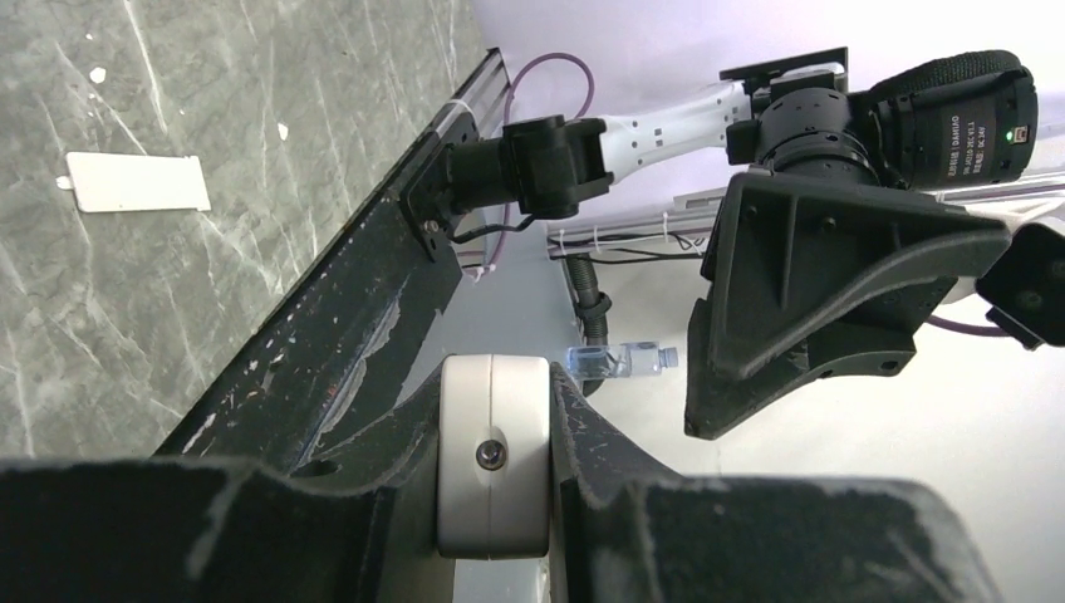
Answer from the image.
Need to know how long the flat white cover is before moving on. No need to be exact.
~0.06 m

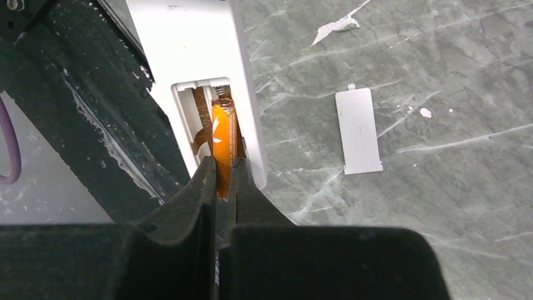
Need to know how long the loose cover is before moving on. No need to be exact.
~0.06 m

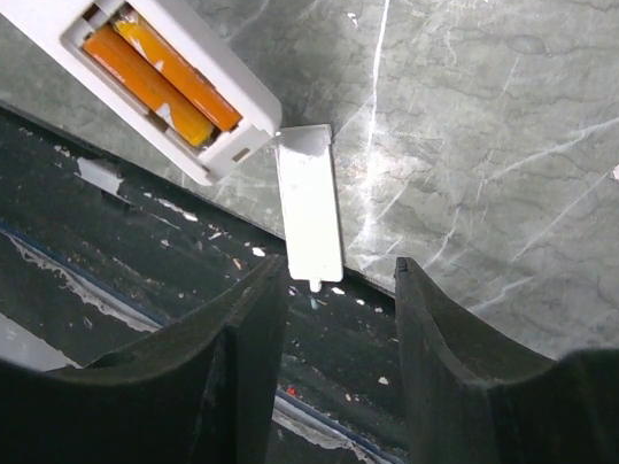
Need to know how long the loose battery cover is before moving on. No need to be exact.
~0.07 m

